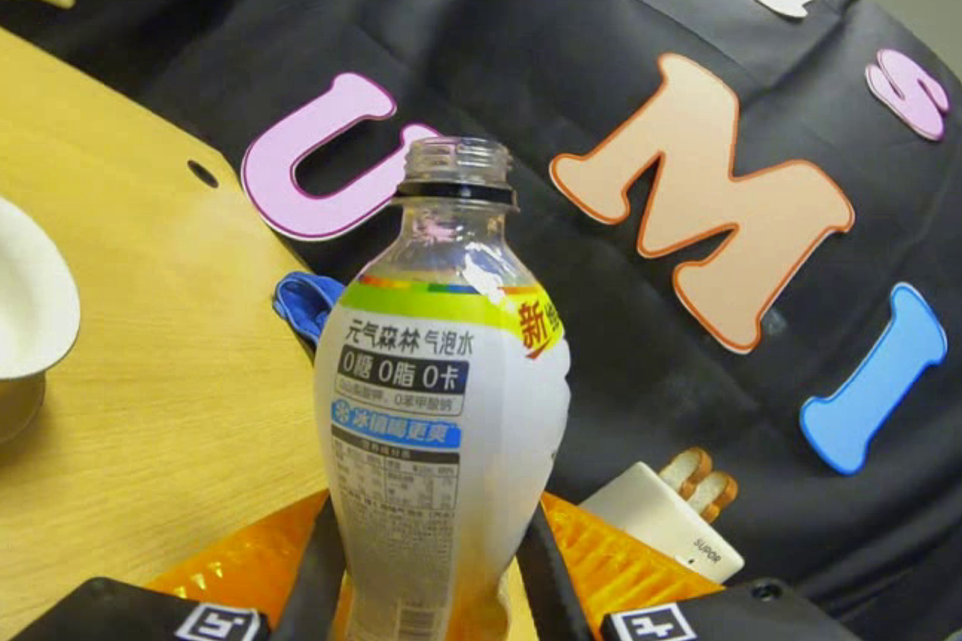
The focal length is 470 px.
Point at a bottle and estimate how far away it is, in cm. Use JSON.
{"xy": [440, 374], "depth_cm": 9.1}
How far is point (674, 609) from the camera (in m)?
0.06
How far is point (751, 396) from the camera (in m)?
0.50
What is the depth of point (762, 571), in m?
0.43
